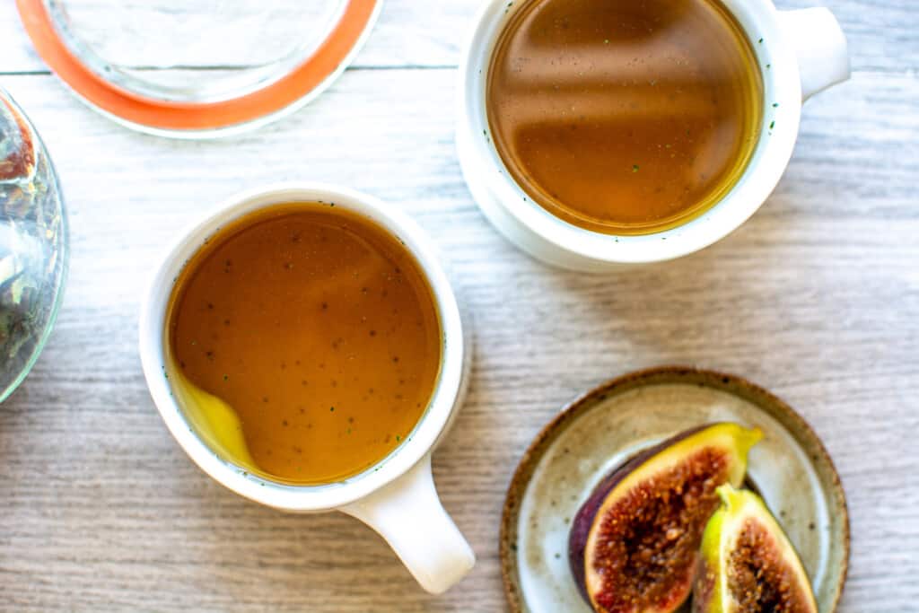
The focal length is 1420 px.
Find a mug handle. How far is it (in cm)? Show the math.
Pixel: (417, 528)
Endpoints: (386, 486), (458, 581)
Size in the image = sqrt((458 - 386)^2 + (581 - 486)^2) = 119 px
Actual size ≈ 3.2 cm
Distance = focal length * actual size / size in the image = 1420 * 3.2 / 119 = 38.2 cm
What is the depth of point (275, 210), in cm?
39.7
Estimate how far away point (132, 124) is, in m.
0.439
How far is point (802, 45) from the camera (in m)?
0.398
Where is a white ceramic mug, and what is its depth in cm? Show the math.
Pixel: (385, 481)
Endpoints: (208, 216), (459, 577)
Size in the image = sqrt((459 - 208)^2 + (577 - 216)^2) = 440 px
Actual size ≈ 11.9 cm
Distance = focal length * actual size / size in the image = 1420 * 11.9 / 440 = 38.4 cm
